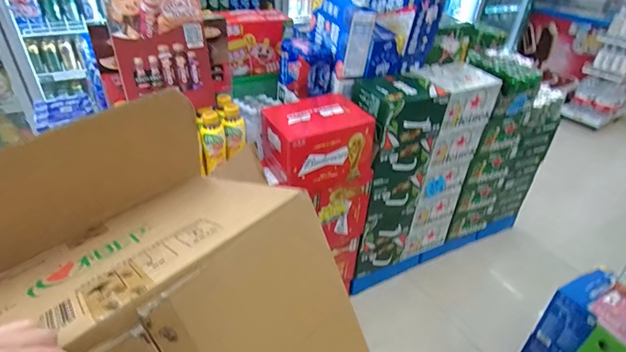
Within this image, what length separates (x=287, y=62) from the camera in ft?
4.50

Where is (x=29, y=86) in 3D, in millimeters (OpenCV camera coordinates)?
(-1476, -467, 1948)

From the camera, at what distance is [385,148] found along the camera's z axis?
1.28m

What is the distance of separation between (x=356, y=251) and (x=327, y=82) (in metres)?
0.68

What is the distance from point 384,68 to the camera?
4.440ft

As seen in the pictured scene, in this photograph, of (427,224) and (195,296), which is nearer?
(195,296)

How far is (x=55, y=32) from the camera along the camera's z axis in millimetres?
1891

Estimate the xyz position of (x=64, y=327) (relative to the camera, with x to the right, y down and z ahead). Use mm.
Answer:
(-213, 130, 320)

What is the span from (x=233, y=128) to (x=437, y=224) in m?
1.14

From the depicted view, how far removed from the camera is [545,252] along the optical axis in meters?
1.97

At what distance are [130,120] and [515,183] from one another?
184.8 centimetres

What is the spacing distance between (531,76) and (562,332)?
0.94 m

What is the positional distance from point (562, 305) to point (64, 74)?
96.38 inches

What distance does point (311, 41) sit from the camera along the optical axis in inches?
56.46

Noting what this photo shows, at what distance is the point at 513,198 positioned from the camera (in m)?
1.92

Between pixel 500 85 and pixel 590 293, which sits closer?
pixel 590 293

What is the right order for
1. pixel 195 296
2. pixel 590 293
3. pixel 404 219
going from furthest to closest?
pixel 404 219 → pixel 590 293 → pixel 195 296

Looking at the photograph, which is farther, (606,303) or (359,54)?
(359,54)

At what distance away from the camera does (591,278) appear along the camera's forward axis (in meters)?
1.15

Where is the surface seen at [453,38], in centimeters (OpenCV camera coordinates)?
(53.7, -52.6, 142.7)

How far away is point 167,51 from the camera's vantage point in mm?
906

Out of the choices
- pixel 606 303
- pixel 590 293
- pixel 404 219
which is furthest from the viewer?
pixel 404 219

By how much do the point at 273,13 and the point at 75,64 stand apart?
125.8 centimetres
